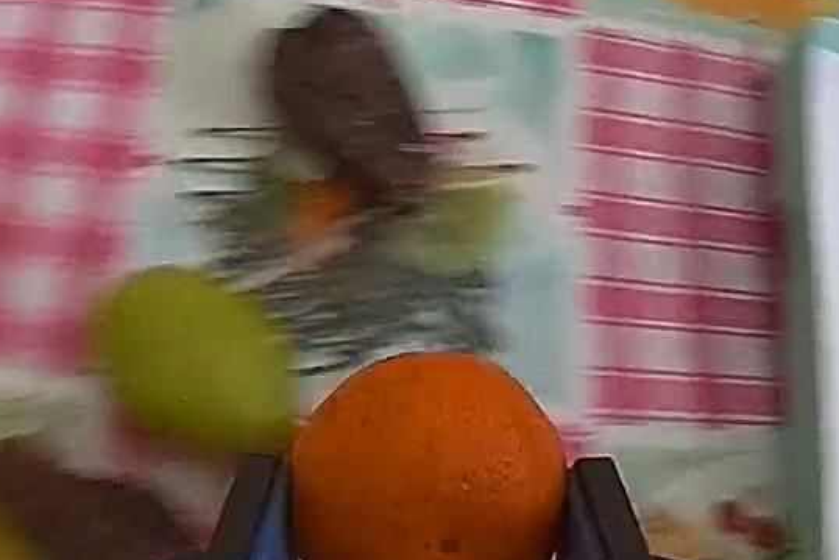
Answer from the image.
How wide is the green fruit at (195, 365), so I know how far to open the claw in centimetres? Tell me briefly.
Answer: Side to side, the width of the green fruit at (195, 365) is about 4.2 cm.
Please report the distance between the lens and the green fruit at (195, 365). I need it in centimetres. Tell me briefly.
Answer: The green fruit at (195, 365) sits 19.6 cm from the camera.
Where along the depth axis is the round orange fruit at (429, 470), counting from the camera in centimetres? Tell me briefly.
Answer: In this image, the depth of the round orange fruit at (429, 470) is roughly 10.6 cm.
